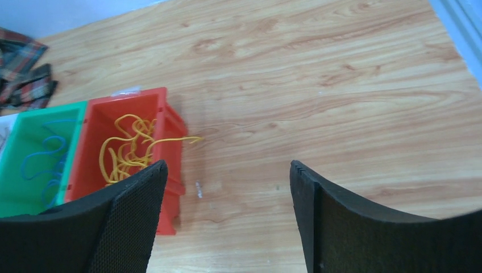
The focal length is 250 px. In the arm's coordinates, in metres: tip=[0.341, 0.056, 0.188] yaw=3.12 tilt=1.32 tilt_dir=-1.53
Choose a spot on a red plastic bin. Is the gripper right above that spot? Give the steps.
Red plastic bin: pixel (146, 104)
Going straight down, the gripper lands at: (266, 210)
Offset right in the picture ≈ -0.150 m
Offset up in the picture ≈ 0.134 m
Picture right, in the arm's axes = (cos(yaw), sin(yaw)) = (cos(3.12), sin(3.12)) = (-1.000, 0.022)
Picture up, in the arm's axes = (-sin(yaw), cos(yaw)) = (-0.022, -1.000)
Move = offset right × picture right + offset up × picture up = -0.150 × (-1.000, 0.022) + 0.134 × (-0.022, -1.000) = (0.147, -0.137) m
Target = tip + move = (0.341, 0.056) + (0.147, -0.137) = (0.488, -0.081) m
Length of the move = √(0.147² + (-0.137)²) = 0.201 m
Lined up (within 0.02 m)? 0.201 ≥ 0.02, so no
